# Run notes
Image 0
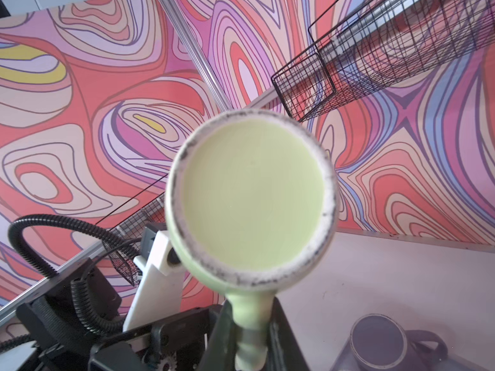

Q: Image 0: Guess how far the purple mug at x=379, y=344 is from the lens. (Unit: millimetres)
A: approx. 294 mm
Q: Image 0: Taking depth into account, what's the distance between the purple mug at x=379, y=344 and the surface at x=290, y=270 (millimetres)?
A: approx. 342 mm
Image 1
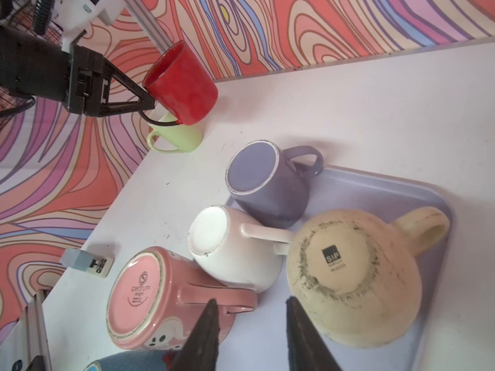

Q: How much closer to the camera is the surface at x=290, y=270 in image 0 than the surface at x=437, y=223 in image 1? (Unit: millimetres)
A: 102 mm
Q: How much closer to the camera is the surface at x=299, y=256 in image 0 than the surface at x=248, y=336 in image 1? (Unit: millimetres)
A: 183 mm
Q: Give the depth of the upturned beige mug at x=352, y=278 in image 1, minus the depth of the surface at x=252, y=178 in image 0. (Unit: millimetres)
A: 79 mm
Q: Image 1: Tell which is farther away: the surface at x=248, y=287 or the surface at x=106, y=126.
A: the surface at x=106, y=126
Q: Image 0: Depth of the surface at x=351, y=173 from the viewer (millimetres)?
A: approx. 588 mm
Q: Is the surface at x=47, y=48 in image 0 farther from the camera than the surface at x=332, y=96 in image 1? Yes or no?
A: yes
